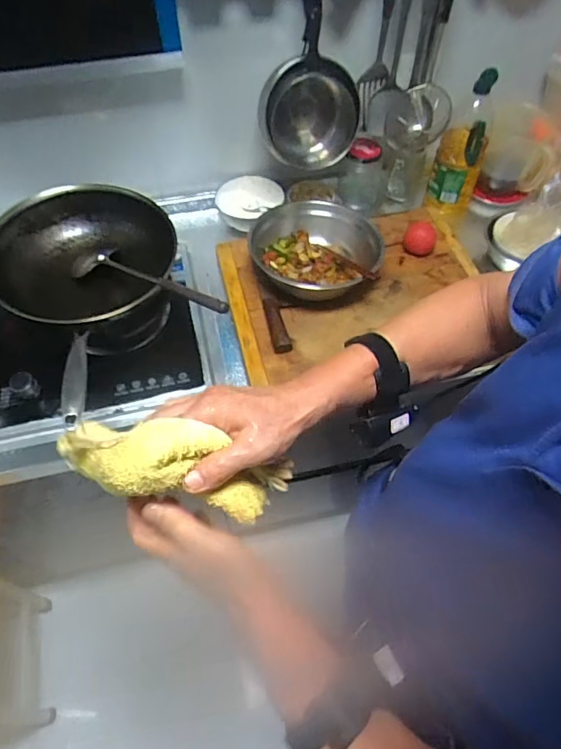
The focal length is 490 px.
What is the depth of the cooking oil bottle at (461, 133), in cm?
103.7
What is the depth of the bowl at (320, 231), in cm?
95.1
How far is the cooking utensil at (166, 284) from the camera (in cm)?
84.3
